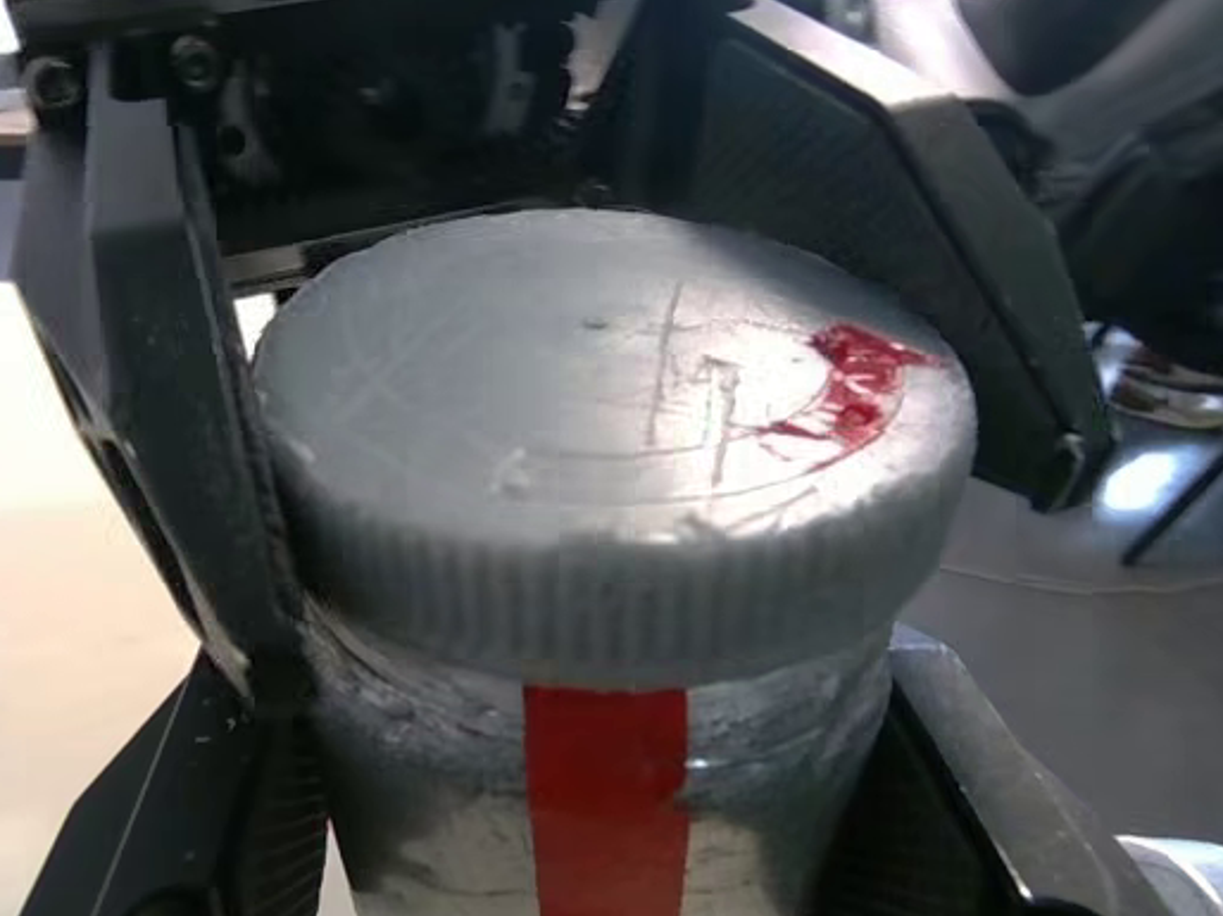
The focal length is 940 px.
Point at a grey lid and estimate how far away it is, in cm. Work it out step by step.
Location: (591, 448)
Edge pixels: (272, 448), (971, 448)
Size in the image = 971 - 272 = 699 px
Physical size ~ 4.3 cm
Depth = focal length * physical size / size in the image = 940 * 4.3 / 699 = 5.8 cm
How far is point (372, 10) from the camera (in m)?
0.09
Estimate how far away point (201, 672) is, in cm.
7.5
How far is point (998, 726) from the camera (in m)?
0.07
